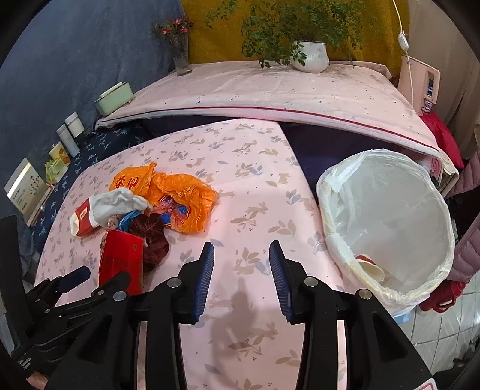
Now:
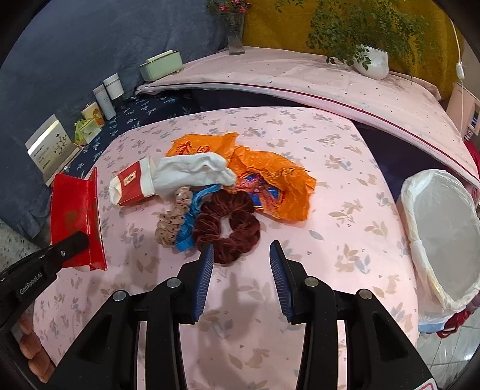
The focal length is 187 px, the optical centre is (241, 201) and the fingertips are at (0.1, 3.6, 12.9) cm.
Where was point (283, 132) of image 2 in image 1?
[202, 150]
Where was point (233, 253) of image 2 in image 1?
[148, 265]
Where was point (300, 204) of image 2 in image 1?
[197, 217]
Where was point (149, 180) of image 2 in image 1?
[92, 213]
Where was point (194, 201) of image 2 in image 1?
[119, 227]
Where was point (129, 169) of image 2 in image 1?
[83, 205]
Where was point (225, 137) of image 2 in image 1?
[149, 167]
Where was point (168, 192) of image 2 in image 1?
[104, 222]
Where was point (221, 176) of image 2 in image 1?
[136, 203]
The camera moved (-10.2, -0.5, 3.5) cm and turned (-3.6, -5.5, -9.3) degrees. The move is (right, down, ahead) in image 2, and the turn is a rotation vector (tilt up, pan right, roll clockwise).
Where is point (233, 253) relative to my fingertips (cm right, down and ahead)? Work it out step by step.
Same point in image 1: (148, 265)
Lens distortion: too large to triangulate
Estimated depth ≈ 18.9 cm
Right of the camera = (x - centre x) × depth / focal length = (233 - 241) × 18.9 / 187 = -0.8 cm
Down from the camera = (y - centre y) × depth / focal length = (253 - 201) × 18.9 / 187 = 5.3 cm
Offset = (right, down, depth) - fingertips = (-0.8, 5.3, 18.9) - (0.1, 3.6, 12.9) = (-0.9, 1.7, 6.0) cm
Would closing now pinch that exact spot? no
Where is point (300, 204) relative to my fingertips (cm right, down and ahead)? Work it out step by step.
Same point in image 1: (197, 217)
Lens distortion: small
Corrected for the turn = (197, 217) rotated by (3.6, 5.5, 9.3) degrees = (215, 199)
Shift in x = 215 - 300 = -85 px
Pixels from centre = 215 - 241 = -26 px
Depth = (focal length × move right - pixels from centre × move ahead) / shift = (187 × (-10.2) - (-26) × 3.5) / (-85) = (-1907.4 - (-91)) / (-85) = -1816.4 / (-85) = 21.4 cm
Right of the camera ≈ 7.0 cm
Down from the camera ≈ 0.3 cm
Offset = (right, down, depth) - fingertips = (7.0, 0.3, 21.4) - (0.1, 3.6, 12.9) = (6.9, -3.3, 8.5) cm
Would closing now pinch that exact spot? no
